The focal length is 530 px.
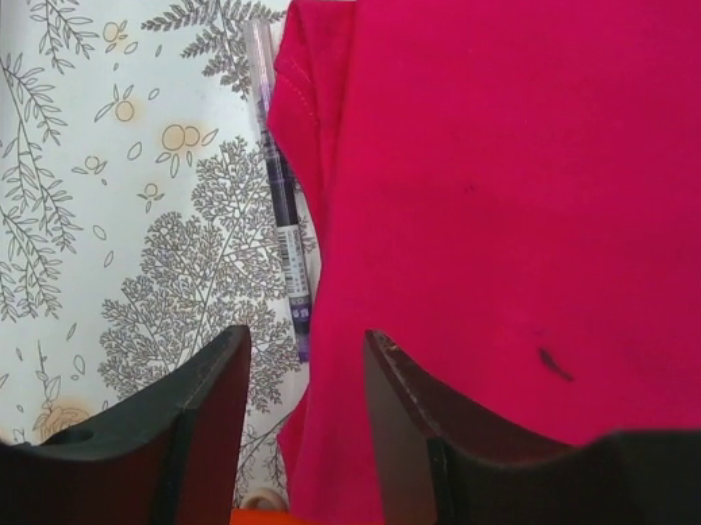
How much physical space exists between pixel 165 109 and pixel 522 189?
0.497ft

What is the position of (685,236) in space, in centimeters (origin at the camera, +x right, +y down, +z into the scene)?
(13.2, -1.0, 21.9)

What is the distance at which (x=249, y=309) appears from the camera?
0.23m

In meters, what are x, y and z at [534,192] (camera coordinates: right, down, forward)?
(0.072, -0.027, 0.214)

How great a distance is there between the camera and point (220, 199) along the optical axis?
0.23 m

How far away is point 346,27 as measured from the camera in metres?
0.21

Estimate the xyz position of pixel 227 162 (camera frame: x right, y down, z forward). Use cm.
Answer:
(-5.3, -4.3, 22.6)

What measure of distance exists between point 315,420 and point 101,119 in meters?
0.16

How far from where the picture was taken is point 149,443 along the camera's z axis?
2.64 inches

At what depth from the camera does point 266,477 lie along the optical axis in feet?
0.77

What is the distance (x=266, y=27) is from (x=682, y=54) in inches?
6.52

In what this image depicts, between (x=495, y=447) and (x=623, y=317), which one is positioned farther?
(x=623, y=317)

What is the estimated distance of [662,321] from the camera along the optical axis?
21.8 cm

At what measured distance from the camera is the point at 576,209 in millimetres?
216

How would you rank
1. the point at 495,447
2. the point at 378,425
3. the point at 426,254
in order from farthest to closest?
the point at 426,254 → the point at 378,425 → the point at 495,447

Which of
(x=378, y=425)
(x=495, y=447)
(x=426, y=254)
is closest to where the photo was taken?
(x=495, y=447)

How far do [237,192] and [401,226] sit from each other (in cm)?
7.2

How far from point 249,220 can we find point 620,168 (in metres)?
0.15

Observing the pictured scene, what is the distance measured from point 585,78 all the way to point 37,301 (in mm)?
248

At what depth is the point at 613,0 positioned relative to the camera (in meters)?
0.22

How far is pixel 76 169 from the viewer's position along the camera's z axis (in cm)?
22.3

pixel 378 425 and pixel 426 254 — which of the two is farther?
pixel 426 254

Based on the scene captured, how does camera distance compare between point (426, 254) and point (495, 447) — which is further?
point (426, 254)
